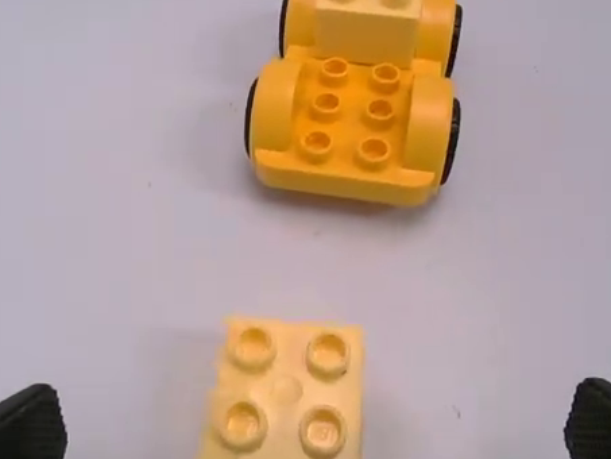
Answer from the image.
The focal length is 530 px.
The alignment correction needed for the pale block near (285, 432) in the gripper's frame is 6 millimeters left and 8 millimeters down.
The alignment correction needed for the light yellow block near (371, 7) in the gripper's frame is 16 millimeters right and 61 millimeters up.
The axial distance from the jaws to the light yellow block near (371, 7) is 99 millimeters.
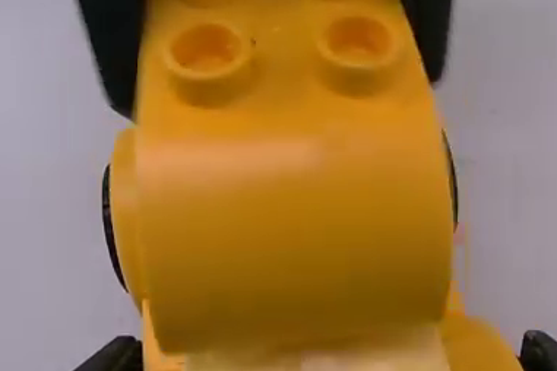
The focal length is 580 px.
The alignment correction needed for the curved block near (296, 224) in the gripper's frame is 4 millimeters left and 39 millimeters up.
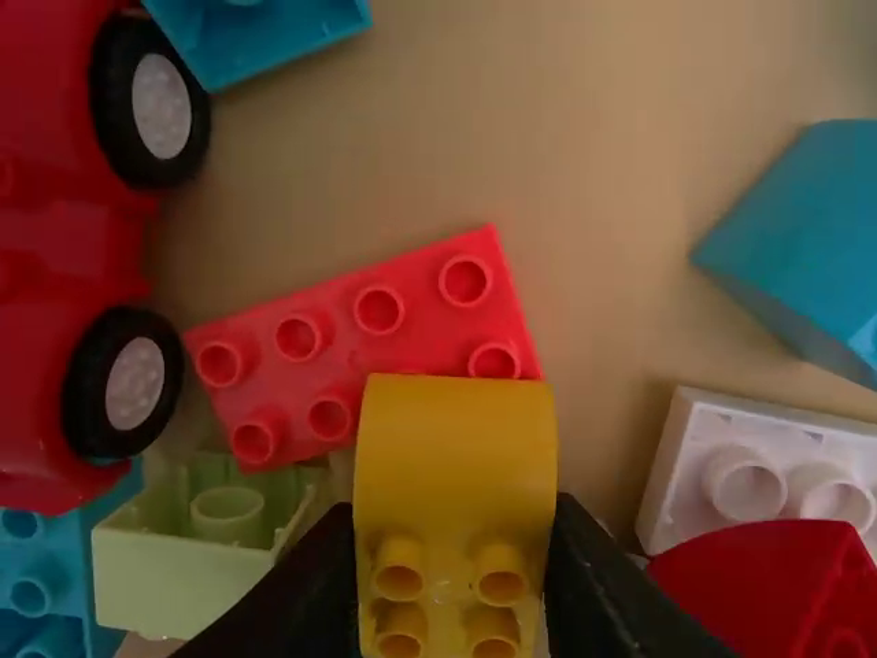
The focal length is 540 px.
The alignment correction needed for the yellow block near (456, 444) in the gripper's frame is 1 millimeter right and 20 millimeters up.
